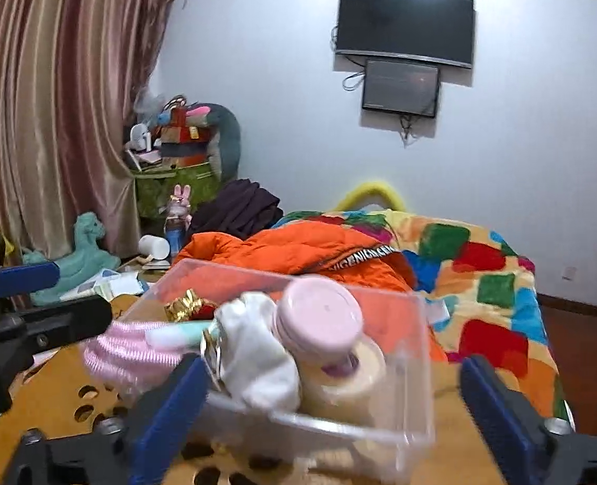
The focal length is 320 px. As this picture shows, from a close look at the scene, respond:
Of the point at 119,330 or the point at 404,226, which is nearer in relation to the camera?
the point at 119,330

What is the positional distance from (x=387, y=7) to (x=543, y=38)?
0.87m

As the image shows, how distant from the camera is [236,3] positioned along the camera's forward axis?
1655 millimetres

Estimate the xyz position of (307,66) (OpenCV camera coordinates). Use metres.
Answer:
(0.032, -1.019, 1.676)

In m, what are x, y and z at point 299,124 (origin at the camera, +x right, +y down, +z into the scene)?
(-0.004, -0.693, 1.809)

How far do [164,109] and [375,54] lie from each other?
1.39 metres

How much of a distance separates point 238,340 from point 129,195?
1917 millimetres

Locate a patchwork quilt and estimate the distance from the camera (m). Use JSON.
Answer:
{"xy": [484, 279], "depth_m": 0.690}

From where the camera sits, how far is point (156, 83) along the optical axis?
201.3cm

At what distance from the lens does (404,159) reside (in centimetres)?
166.7

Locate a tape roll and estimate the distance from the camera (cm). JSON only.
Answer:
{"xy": [356, 379], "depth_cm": 20.7}

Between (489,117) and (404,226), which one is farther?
(489,117)

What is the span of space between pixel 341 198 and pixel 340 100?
57.4cm

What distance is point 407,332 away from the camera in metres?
0.30

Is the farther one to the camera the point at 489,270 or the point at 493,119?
the point at 493,119

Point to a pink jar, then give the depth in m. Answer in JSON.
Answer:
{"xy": [320, 321], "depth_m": 0.203}

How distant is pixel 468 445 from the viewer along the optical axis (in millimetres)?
210

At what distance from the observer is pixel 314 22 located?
156.1 cm

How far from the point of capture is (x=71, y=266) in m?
1.49

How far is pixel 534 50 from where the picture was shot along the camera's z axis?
1.15 meters

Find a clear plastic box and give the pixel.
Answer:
(408, 384)
